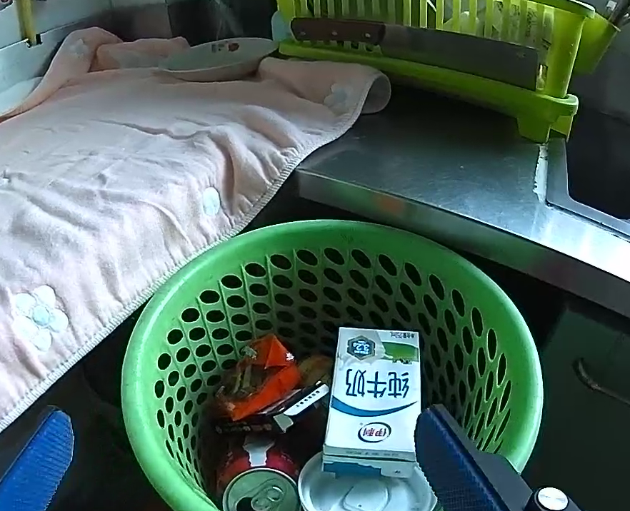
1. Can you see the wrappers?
Yes
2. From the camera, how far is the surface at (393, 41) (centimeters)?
About 46.2 cm
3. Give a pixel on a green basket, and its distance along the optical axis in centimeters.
(513, 345), 27.4 cm
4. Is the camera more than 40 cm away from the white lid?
No
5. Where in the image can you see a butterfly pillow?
I'd need a view that shows the butterfly pillow, and this one doesn't.
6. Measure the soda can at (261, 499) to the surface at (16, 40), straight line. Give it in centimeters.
About 79.7 cm
